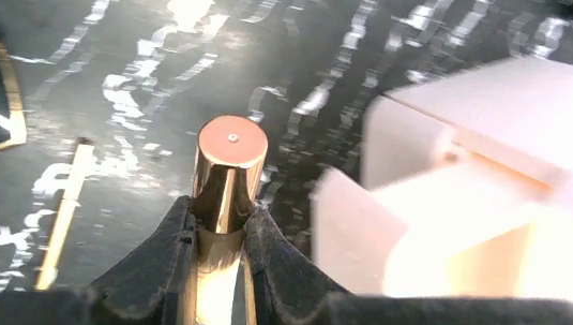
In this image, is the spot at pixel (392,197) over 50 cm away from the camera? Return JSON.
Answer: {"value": false}
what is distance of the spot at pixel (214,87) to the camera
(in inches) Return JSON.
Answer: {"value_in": 12.5}
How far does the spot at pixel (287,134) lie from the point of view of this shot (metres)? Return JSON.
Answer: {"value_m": 0.363}
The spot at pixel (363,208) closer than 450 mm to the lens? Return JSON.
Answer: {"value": true}
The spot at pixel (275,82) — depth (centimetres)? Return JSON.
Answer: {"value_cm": 33.9}
